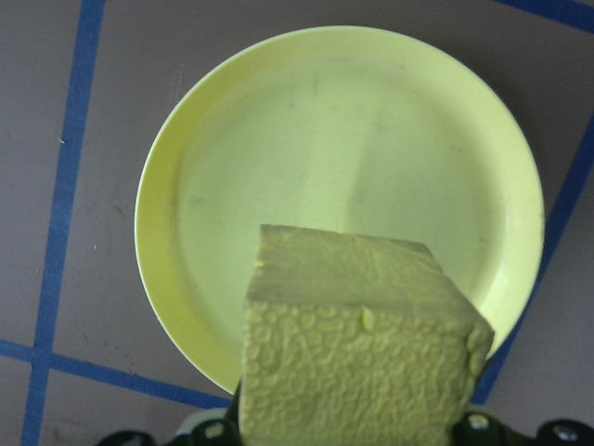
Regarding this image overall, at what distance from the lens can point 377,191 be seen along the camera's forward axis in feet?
0.71

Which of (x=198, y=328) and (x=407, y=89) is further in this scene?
(x=198, y=328)

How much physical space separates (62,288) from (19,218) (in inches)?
1.69

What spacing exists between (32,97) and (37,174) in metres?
0.04

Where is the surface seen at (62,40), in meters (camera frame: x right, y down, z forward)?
(-0.113, -0.086, 0.202)

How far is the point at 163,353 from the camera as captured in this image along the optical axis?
0.24m

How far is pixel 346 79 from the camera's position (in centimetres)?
19.9

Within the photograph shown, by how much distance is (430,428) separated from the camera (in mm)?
107

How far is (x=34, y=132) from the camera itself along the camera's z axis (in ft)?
0.70

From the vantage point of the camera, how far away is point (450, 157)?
0.21 metres

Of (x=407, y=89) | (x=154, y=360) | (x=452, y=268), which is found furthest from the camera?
(x=154, y=360)

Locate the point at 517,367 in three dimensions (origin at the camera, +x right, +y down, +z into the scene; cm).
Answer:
(12.4, 8.3, 24.5)

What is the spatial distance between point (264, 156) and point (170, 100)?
0.173 feet

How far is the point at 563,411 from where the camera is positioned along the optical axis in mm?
252

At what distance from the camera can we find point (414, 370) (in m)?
0.10

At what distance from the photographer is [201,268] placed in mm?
225

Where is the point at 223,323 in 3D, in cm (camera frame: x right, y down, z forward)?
(-4.2, 5.4, 23.0)

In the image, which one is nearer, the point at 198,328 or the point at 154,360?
the point at 198,328

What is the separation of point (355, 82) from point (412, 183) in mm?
57

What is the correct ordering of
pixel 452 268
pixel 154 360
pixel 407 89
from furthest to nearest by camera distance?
1. pixel 154 360
2. pixel 452 268
3. pixel 407 89

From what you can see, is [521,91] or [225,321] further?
[225,321]

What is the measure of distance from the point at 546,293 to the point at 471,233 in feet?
0.20

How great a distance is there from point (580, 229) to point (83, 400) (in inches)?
11.55
